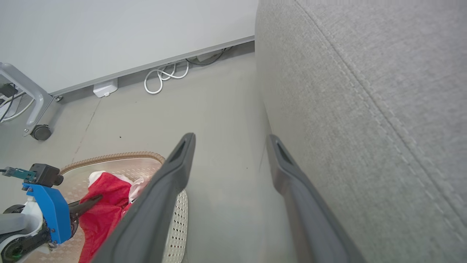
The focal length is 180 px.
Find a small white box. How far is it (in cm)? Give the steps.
Location: (104, 89)
Endpoints: (93, 92), (117, 85)
Size in the image = √((117 − 93)² + (92 − 85)²) = 25 px
Physical size ≈ 10.2 cm
Depth = focal length × physical size ÷ size in the image = 180 × 10.2 ÷ 25 = 73.4 cm
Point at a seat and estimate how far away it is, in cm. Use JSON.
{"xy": [365, 109], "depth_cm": 11.5}
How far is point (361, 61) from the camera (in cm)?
12.7
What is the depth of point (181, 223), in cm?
34.4
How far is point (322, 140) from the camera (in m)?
0.14
